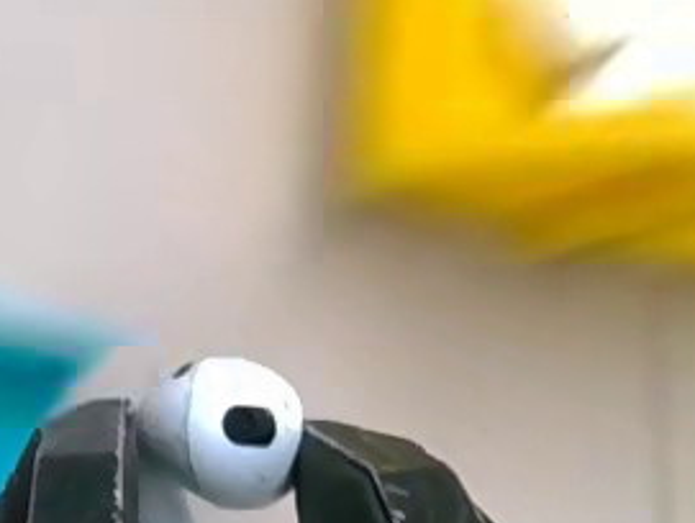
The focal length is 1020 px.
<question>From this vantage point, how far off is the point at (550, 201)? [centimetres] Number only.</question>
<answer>22.2</answer>
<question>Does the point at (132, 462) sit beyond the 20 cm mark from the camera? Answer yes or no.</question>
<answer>No</answer>
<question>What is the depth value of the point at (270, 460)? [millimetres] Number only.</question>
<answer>98</answer>
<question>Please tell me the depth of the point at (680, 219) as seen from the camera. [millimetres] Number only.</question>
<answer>228</answer>
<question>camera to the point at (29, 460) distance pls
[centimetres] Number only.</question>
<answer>8.0</answer>
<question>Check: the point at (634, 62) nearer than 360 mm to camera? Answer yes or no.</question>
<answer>Yes</answer>
